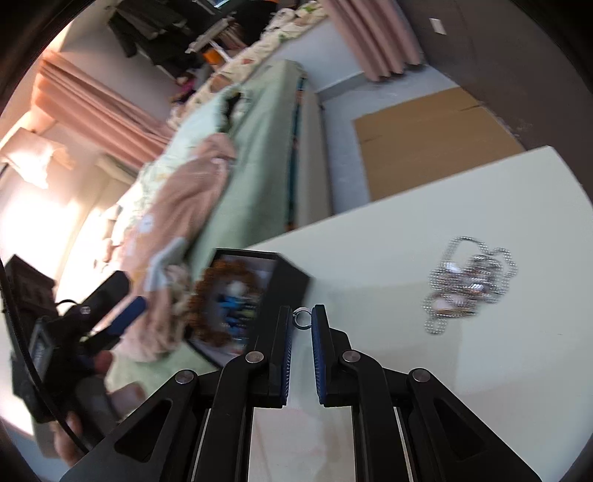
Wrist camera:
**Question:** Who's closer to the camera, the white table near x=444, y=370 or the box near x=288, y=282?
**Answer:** the white table

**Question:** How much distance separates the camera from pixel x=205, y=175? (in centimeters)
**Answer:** around 47.7cm

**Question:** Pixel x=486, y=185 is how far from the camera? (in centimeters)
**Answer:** around 15.4cm

